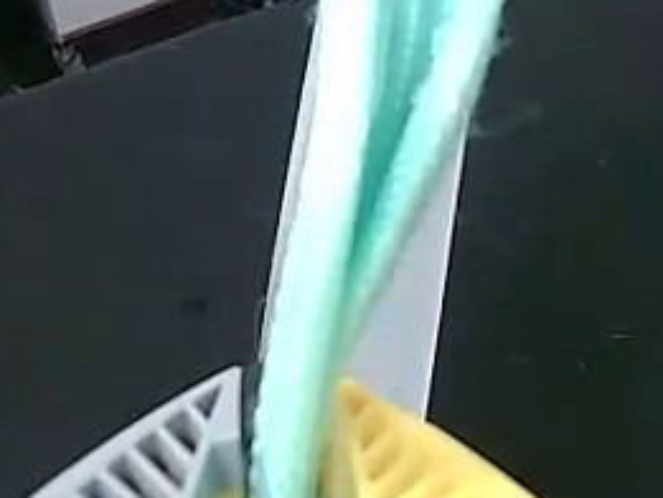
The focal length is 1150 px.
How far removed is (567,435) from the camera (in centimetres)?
31.4

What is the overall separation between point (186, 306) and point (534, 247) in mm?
110

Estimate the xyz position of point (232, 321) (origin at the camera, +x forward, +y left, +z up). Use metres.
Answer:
(0.352, 0.030, -0.022)

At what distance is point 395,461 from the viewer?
0.118 meters

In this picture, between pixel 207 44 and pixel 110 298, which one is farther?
pixel 207 44

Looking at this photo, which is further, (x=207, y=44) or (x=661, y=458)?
(x=207, y=44)

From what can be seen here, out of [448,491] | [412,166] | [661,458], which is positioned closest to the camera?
[448,491]

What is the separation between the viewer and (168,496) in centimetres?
10.8

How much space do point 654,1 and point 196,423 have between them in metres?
0.377

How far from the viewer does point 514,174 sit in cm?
39.0

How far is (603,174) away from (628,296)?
0.055 m

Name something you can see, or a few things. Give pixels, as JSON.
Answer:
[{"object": "pouch", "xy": [392, 41]}]

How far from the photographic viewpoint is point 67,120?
42.7 centimetres

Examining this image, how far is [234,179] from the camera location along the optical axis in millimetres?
398

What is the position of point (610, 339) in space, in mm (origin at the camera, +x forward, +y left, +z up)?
(336, -81, -26)

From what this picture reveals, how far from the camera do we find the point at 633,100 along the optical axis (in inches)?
16.19

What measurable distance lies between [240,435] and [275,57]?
0.339 metres

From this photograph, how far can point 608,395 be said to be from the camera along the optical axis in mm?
323
